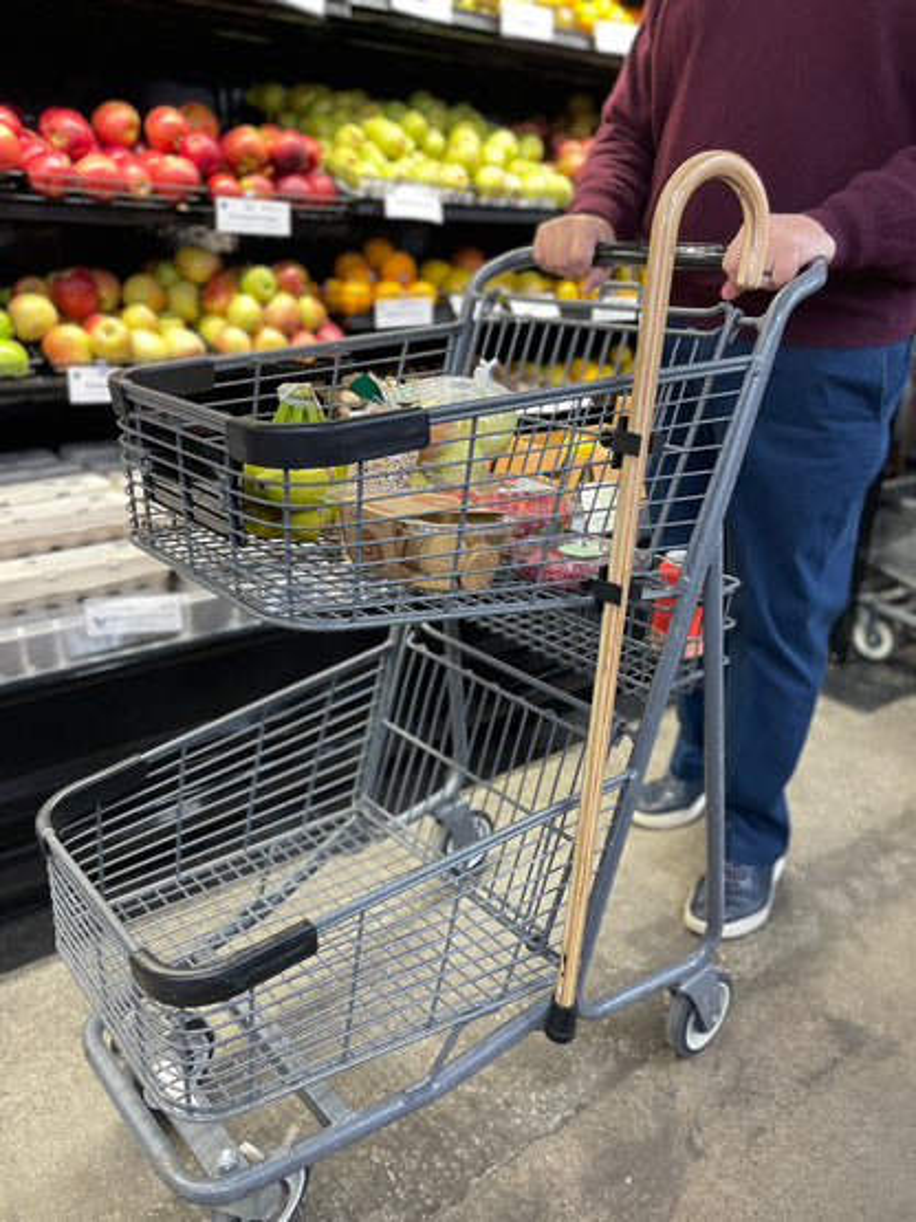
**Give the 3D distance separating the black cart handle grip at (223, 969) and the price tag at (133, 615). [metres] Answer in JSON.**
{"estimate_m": 0.88}

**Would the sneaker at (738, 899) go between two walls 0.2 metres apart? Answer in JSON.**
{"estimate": true}

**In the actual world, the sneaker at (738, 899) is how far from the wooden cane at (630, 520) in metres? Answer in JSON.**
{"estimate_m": 0.85}

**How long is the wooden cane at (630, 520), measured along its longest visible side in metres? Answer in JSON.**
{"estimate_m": 0.86}

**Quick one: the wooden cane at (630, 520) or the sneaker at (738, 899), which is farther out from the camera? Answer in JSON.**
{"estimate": "sneaker"}

